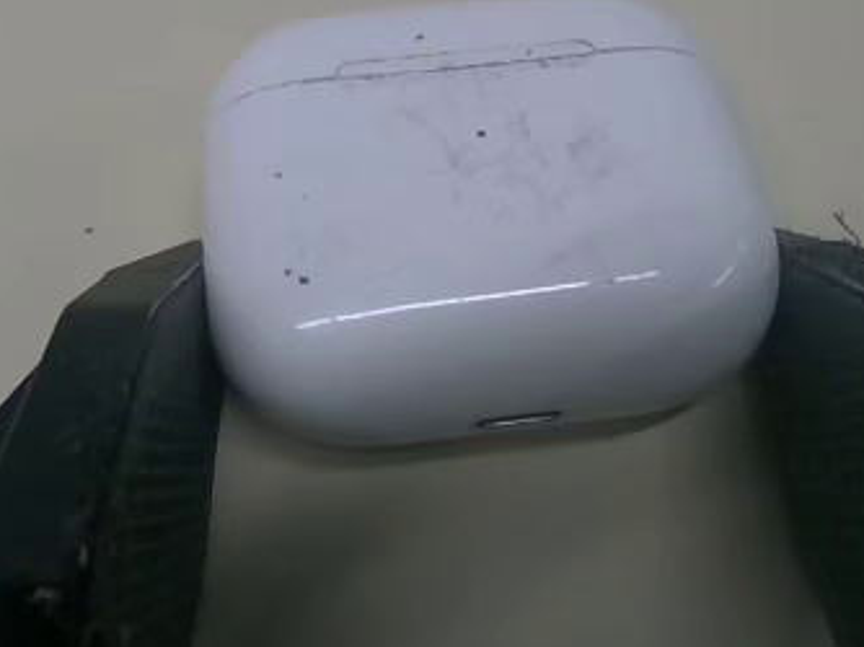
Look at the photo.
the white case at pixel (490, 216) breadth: 4.8 cm
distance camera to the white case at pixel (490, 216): 8.6 cm
